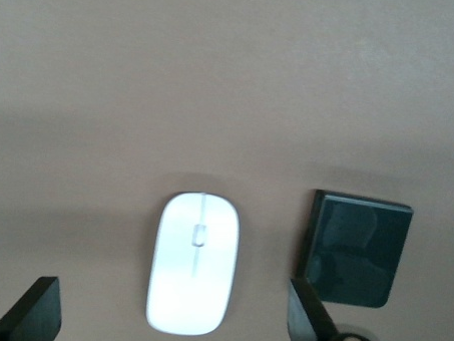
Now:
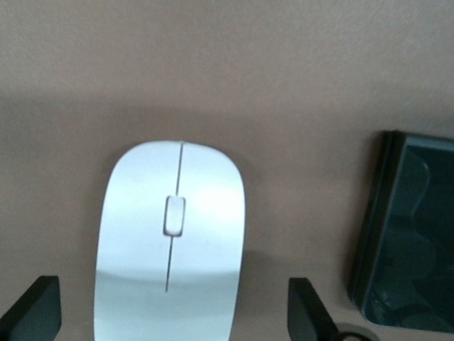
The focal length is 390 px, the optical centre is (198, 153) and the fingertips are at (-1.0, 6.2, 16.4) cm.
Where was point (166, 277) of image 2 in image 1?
[193, 269]
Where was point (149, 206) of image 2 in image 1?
[185, 229]
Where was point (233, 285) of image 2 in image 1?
[230, 274]
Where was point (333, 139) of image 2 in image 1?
[286, 193]
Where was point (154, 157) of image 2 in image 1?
[188, 202]
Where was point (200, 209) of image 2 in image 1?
[214, 231]
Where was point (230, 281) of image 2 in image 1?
[229, 272]
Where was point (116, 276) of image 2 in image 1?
[164, 268]
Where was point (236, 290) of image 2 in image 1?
[232, 277]
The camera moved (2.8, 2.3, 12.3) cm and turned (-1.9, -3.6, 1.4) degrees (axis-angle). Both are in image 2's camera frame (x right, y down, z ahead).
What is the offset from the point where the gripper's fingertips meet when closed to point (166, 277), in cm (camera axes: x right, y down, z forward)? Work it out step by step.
Same point in image 1: (193, 269)
Lens distortion: small
Corrected for the turn = (193, 269) rotated by (1.9, 3.6, -1.4) degrees = (220, 255)
Shift in x = 220 − 166 = 54 px
Pixels from centre = 220 − 198 = 22 px
Depth = (focal length × move right − pixels from centre × move ahead) ÷ shift = (390 × 2.8 − 22 × 12.3) ÷ 54 = (1092 − 270.6) ÷ 54 = 821.4 ÷ 54 = 15.2 cm
Right of the camera = (x − centre x) × depth ÷ focal length = (166 − 198) × 15.2 ÷ 390 = -1.2 cm
Down from the camera = (y − centre y) × depth ÷ focal length = (277 − 153) × 15.2 ÷ 390 = 4.8 cm
Offset = (right, down, depth) − fingertips = (-1.2, 4.8, 15.2) − (-1.0, 6.2, 16.4) = (-0.2, -1.4, -1.2) cm
Would the fingertips close on that exact spot? maybe
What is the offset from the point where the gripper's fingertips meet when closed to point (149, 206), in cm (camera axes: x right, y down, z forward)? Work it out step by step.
Same point in image 1: (185, 229)
Lens distortion: small
Corrected for the turn = (185, 229) rotated by (1.9, 3.6, -1.4) degrees = (211, 216)
Shift in x = 211 − 149 = 62 px
Pixels from centre = 211 − 198 = 13 px
Depth = (focal length × move right − pixels from centre × move ahead) ÷ shift = (390 × 2.8 − 13 × 12.3) ÷ 62 = (1092 − 159.9) ÷ 62 = 932.1 ÷ 62 = 15.0 cm
Right of the camera = (x − centre x) × depth ÷ focal length = (149 − 198) × 15.0 ÷ 390 = -1.9 cm
Down from the camera = (y − centre y) × depth ÷ focal length = (206 − 153) × 15.0 ÷ 390 = 2.0 cm
Offset = (right, down, depth) − fingertips = (-1.9, 2.0, 15.0) − (-1.0, 6.2, 16.4) = (-0.9, -4.2, -1.4) cm
Would the fingertips close on that exact spot? no
